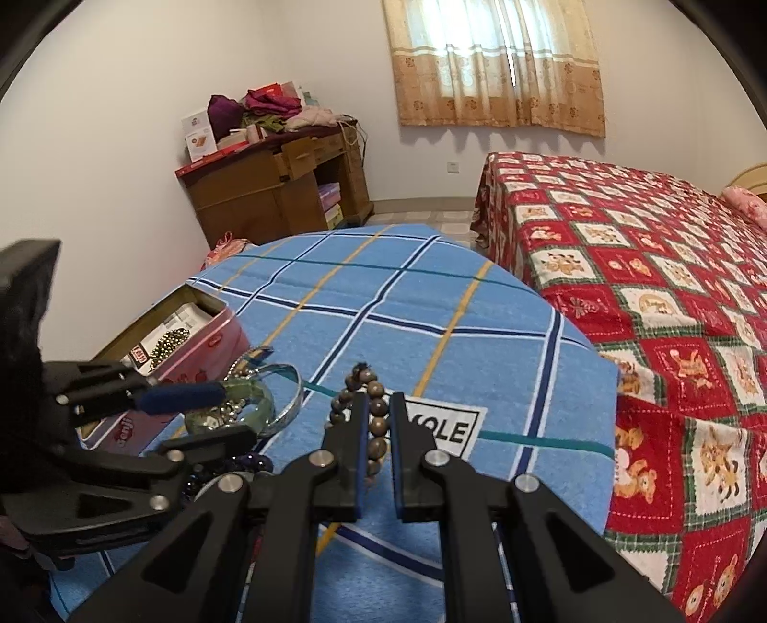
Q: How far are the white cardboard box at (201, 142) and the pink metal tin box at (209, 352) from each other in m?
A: 1.35
